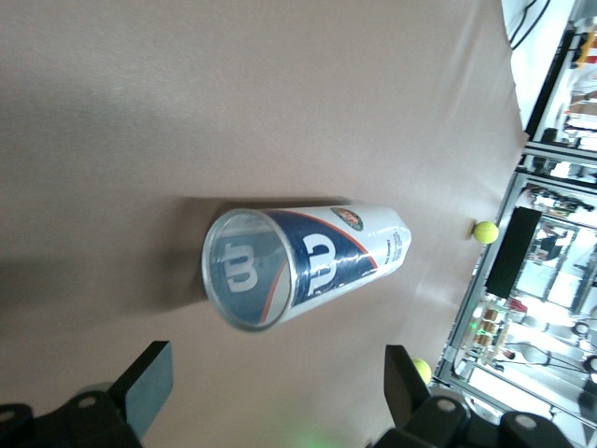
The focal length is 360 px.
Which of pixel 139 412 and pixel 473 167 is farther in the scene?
pixel 473 167

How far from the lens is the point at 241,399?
0.340 meters

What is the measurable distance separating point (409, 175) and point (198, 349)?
368 mm

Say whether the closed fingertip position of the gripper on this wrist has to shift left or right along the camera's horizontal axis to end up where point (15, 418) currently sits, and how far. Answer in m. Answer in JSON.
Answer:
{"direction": "left", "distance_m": 0.066}

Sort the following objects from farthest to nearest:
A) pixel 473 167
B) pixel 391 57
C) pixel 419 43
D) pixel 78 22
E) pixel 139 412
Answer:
1. pixel 473 167
2. pixel 419 43
3. pixel 391 57
4. pixel 78 22
5. pixel 139 412

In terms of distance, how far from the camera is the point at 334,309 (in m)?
0.446

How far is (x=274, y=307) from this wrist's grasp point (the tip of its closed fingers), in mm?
63

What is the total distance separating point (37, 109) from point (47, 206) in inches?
1.61

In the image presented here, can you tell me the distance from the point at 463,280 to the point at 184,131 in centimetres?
125.9

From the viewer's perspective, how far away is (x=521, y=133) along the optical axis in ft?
4.140

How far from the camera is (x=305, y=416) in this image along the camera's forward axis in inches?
19.07

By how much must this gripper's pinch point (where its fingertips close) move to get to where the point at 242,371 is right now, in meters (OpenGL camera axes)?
(-0.043, -0.068, -0.162)

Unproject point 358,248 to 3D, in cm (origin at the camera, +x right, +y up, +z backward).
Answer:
(4.3, -1.5, -27.0)

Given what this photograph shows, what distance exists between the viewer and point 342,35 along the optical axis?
284mm

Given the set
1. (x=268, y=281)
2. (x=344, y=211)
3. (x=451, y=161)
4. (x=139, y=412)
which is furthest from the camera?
(x=451, y=161)

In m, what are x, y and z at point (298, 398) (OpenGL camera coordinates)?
(-0.004, -0.210, -0.444)

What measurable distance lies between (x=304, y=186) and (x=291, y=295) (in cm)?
12.6

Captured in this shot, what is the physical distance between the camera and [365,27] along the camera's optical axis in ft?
0.997

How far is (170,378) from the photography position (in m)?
0.151

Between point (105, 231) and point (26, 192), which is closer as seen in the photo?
point (26, 192)

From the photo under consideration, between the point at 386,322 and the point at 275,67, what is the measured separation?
0.527 m

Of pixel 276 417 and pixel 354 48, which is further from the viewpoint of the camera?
pixel 276 417

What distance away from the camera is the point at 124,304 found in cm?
20.5

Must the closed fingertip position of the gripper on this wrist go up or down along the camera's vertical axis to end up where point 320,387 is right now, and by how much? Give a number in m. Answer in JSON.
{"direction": "down", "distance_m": 0.157}

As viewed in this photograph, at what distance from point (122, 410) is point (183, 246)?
4.83 inches

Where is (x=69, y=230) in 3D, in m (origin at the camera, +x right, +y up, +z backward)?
(-0.109, -0.001, -0.168)

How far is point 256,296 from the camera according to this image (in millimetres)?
237
